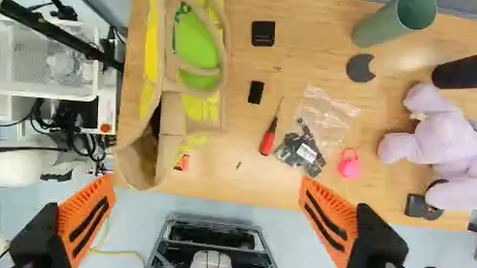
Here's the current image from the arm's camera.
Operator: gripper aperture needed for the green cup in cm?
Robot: 7 cm.
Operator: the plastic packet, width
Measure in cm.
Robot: 15 cm.
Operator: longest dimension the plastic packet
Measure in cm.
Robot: 21 cm.
